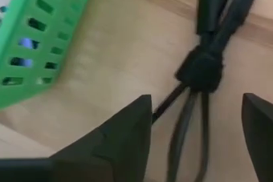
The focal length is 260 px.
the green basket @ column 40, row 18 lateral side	left
